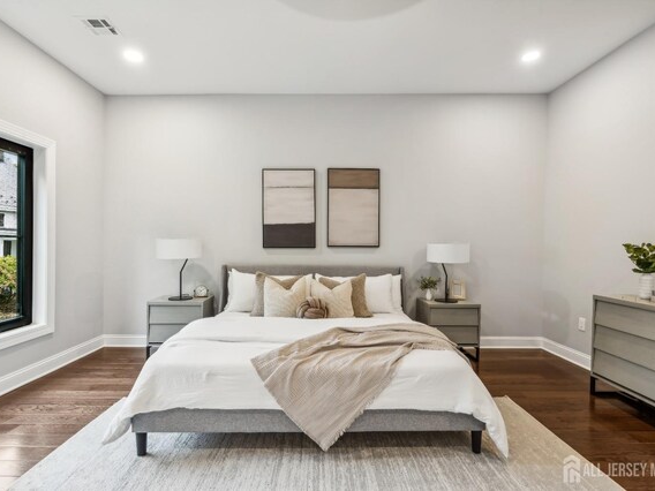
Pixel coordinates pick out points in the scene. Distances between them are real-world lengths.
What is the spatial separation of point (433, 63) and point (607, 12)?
1.35 meters

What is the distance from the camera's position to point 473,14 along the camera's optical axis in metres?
2.89

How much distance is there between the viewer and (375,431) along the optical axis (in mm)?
2270

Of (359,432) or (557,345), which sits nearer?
(359,432)

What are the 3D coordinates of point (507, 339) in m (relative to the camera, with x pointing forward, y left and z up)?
(4.49, -2.16, -1.13)

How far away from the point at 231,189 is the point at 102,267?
1.80 metres

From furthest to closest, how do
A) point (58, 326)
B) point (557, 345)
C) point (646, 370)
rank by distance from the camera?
point (557, 345)
point (58, 326)
point (646, 370)

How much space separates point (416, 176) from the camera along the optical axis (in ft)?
14.5

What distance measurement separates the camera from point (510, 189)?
4.46 m

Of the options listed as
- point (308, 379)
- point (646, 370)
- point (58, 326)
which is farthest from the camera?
point (58, 326)

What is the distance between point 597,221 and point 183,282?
14.7ft

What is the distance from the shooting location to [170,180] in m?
4.35

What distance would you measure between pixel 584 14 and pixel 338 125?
7.87 feet

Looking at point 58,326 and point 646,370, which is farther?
point 58,326

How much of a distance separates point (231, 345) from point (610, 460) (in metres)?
2.38

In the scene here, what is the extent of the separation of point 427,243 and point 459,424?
2529 mm

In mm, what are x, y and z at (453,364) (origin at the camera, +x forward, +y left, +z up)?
(2215, -750, -712)

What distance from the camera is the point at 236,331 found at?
8.88 ft

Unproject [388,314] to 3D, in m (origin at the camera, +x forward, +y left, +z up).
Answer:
(3.76, -0.61, -0.70)

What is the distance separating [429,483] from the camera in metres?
1.92

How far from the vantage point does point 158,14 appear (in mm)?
2837

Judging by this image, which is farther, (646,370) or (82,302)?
(82,302)

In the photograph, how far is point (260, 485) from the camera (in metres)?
1.87
